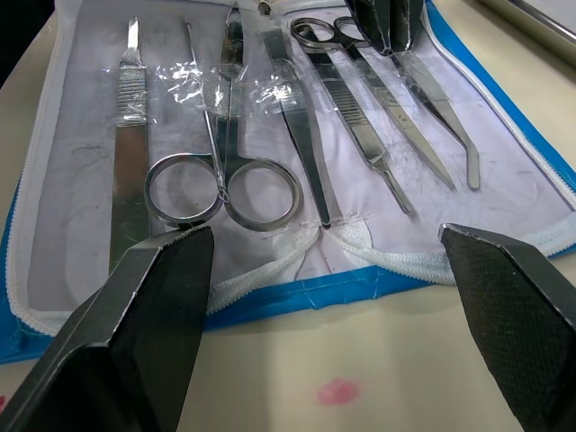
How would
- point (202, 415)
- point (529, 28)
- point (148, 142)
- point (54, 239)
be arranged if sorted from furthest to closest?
point (529, 28) > point (148, 142) > point (54, 239) > point (202, 415)

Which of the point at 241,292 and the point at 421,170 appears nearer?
the point at 241,292

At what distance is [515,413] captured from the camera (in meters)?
0.07

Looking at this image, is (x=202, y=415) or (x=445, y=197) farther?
(x=445, y=197)

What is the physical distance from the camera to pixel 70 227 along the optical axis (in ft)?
0.33

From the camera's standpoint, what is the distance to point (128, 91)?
134 mm

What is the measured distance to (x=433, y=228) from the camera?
10.3 cm

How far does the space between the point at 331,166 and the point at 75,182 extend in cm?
8.1

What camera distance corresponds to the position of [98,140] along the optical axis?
0.12 m

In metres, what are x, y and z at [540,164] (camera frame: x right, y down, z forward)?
(0.083, -0.016, 0.115)

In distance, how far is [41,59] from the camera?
144 millimetres

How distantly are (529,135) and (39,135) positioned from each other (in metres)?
0.17

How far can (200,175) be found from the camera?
4.44 inches

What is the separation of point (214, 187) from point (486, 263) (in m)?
0.08

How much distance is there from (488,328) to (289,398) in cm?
4.7

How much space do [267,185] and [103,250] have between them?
50 mm

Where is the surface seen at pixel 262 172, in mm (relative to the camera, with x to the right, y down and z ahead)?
(-8, -13, 114)

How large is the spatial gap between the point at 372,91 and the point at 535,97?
64 mm

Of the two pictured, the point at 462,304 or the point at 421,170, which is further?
the point at 421,170

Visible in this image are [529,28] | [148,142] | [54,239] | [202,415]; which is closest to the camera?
[202,415]

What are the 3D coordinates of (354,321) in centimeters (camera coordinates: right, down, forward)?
(1.7, 2.8, 8.9)

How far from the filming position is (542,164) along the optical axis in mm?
115

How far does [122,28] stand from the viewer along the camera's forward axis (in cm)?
15.8
